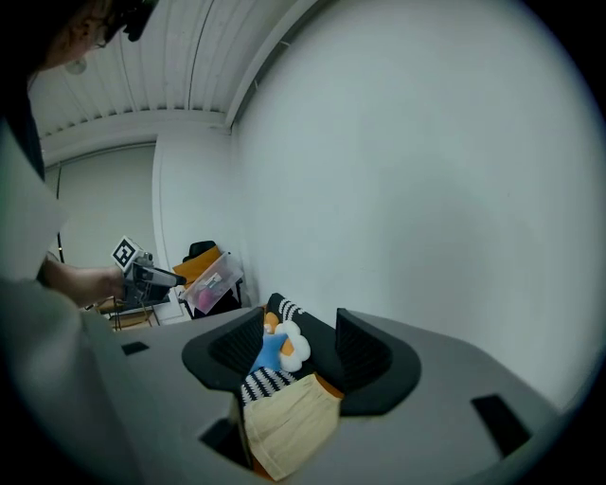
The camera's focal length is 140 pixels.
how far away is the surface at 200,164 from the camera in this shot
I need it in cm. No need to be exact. Roughly 151 centimetres from the viewpoint.
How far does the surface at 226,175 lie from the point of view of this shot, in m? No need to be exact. Somewhere near 1.71 metres.
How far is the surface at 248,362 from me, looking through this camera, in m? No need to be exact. 0.07 metres.
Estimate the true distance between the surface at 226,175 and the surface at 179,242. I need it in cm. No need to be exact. About 105 centimetres apart.
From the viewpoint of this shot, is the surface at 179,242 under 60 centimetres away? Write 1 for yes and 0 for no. 0
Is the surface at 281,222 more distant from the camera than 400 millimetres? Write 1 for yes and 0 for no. 1
